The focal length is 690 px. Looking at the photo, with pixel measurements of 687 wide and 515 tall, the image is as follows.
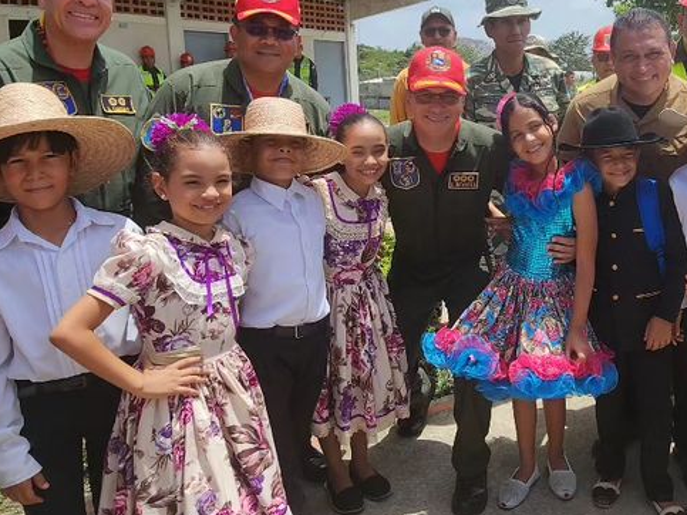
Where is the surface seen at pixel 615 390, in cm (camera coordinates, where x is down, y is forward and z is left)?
(63, 305, -126)

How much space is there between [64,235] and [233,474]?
963 mm

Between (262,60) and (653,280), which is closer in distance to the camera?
(653,280)

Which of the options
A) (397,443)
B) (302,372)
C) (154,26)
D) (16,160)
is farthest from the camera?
(154,26)

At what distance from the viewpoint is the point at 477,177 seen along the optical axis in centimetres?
322

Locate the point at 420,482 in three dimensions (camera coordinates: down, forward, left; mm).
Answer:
(1126, 3555, -408)

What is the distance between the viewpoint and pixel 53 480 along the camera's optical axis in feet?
8.64

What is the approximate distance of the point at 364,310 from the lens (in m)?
3.19

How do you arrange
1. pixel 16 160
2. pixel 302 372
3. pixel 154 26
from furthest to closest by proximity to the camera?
pixel 154 26 > pixel 302 372 > pixel 16 160

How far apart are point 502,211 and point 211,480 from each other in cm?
168

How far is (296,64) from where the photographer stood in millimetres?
9986

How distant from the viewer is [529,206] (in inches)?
116

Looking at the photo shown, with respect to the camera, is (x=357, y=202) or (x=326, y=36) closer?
(x=357, y=202)

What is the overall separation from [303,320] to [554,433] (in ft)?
4.49

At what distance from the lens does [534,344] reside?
114 inches

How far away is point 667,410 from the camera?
114 inches

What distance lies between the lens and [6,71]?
2.92 m

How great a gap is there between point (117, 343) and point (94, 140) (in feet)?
2.25

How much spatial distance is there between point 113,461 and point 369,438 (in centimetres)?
114

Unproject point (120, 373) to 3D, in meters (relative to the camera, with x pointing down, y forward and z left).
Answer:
(0.34, 2.36, 0.64)

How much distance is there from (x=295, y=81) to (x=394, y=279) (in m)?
1.10

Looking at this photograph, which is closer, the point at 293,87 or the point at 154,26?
the point at 293,87

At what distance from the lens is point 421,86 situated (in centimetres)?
305
